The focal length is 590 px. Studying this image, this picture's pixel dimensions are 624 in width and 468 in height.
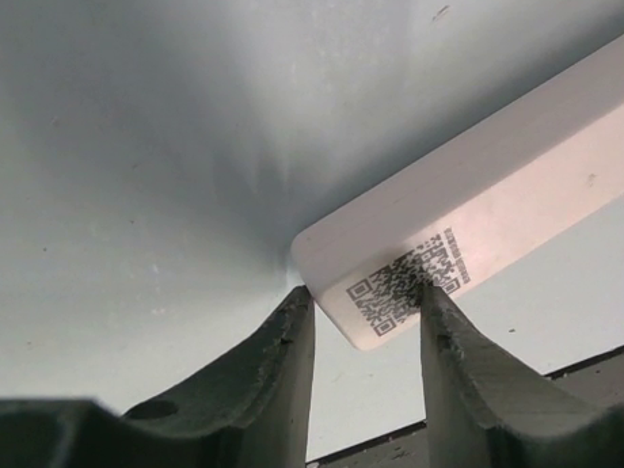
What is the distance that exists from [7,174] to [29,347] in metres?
0.05

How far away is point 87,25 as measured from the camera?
0.331 feet

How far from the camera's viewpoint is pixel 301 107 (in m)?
0.12

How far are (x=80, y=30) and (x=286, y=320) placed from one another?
0.06 metres

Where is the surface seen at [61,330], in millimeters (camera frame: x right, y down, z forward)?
(-57, 22, 142)

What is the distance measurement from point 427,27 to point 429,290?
0.196ft

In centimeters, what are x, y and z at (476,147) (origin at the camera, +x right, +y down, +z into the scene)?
(3.9, -2.1, 13.5)

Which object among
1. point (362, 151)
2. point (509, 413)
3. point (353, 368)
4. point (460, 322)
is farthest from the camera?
point (353, 368)

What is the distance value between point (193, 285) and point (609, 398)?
0.26 metres

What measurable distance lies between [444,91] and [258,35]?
0.05 metres

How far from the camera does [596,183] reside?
0.14 metres

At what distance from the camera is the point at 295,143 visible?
0.13 metres

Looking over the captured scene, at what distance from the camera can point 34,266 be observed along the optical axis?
128 millimetres

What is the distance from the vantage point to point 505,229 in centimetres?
14.1

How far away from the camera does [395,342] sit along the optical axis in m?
0.20

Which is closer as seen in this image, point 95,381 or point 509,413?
point 509,413

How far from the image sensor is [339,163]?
13.7cm

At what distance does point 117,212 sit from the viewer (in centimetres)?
12.6

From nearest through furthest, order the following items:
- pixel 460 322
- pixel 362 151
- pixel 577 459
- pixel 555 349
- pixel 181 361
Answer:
pixel 577 459 < pixel 460 322 < pixel 362 151 < pixel 181 361 < pixel 555 349

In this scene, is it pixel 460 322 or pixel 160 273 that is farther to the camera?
pixel 160 273

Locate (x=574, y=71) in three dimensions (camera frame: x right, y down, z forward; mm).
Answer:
(64, -40, 136)

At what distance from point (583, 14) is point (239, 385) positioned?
0.12 metres

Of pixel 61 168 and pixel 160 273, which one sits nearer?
pixel 61 168
